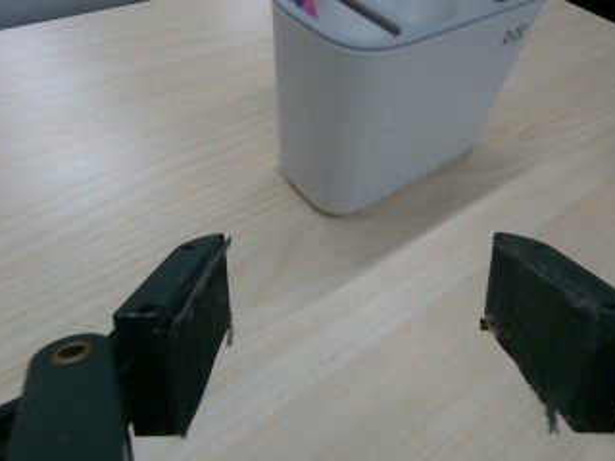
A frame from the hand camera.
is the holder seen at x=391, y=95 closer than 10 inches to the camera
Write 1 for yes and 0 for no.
1

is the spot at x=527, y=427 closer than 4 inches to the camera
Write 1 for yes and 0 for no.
0

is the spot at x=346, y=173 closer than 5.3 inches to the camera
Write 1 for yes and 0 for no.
0

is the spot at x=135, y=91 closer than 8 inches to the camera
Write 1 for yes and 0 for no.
0

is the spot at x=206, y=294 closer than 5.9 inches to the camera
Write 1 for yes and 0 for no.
1

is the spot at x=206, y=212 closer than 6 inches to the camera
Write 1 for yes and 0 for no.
0

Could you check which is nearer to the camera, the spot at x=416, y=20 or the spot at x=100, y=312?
The spot at x=100, y=312

